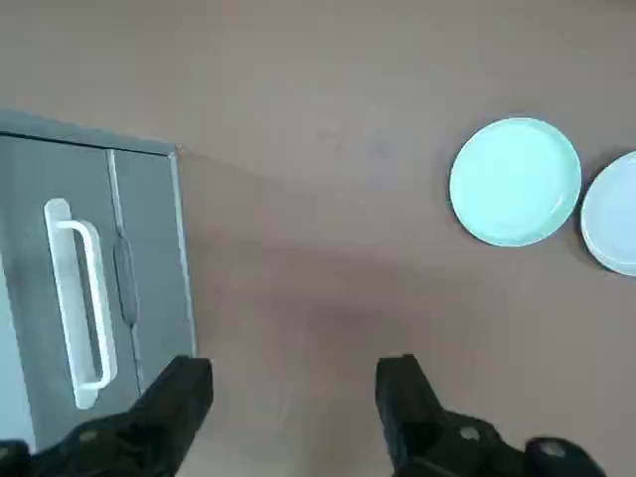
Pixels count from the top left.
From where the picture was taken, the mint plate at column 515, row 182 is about 564 mm away.
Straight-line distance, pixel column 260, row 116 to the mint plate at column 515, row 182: 390 mm.
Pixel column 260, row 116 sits 577 mm from the camera.
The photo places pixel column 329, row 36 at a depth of 554 mm.
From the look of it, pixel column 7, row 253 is 301 mm from the camera.
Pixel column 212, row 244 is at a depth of 613 mm.
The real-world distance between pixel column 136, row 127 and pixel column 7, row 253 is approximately 348 mm.
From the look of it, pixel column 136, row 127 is 592 mm from the camera.
